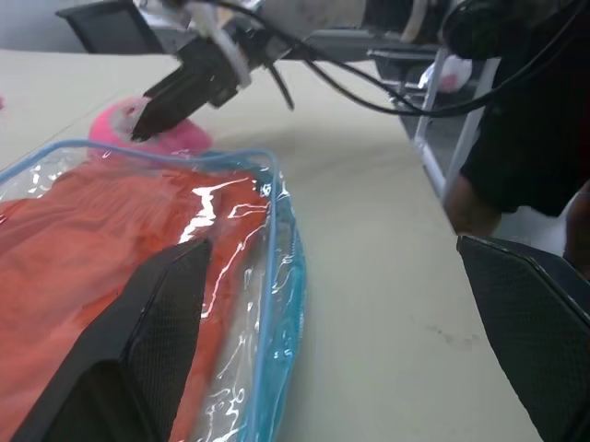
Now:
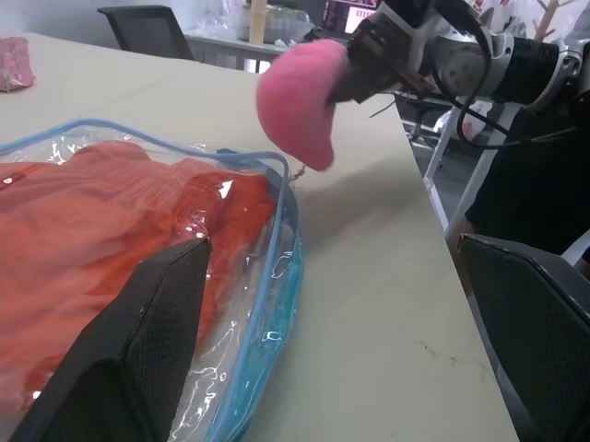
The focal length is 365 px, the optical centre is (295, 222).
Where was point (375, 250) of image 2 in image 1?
[376, 234]
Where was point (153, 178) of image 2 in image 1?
[139, 197]
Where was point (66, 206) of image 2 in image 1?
[55, 245]
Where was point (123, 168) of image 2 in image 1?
[106, 191]
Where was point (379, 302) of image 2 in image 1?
[387, 291]
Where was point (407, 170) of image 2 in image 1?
[397, 142]
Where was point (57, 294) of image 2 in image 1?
[60, 342]
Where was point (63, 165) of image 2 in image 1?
[43, 198]
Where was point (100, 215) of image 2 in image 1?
[90, 249]
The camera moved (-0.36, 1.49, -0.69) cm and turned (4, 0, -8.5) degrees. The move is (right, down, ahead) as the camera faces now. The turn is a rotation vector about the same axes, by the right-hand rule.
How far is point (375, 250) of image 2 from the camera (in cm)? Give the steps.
Match in image 1: (376, 234)
Lens distortion: small
With the camera's turn undone = (376, 234) rotated by (-4, 0, 8.5) degrees = (372, 271)
Shift in y = 271 − 250 = 21 px
Pixels from centre = 271 − 222 = 49 px
Depth = (focal length × move down − pixels from centre × move ahead) ÷ shift = (365 × 1.49 − 49 × (-0.69)) ÷ 21 = (543.85 − (-33.81)) ÷ 21 = 577.66 ÷ 21 = 27.5 cm
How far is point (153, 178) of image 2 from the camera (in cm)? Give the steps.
Match in image 1: (139, 197)
Lens distortion: small
With the camera's turn undone = (139, 197) rotated by (-4, 0, 8.5) degrees = (143, 200)
Shift in y = 200 − 178 = 22 px
Pixels from centre = 200 − 222 = -22 px
Depth = (focal length × move down − pixels from centre × move ahead) ÷ shift = (365 × 1.49 − (-22) × (-0.69)) ÷ 22 = (543.85 − 15.18) ÷ 22 = 528.67 ÷ 22 = 24.0 cm
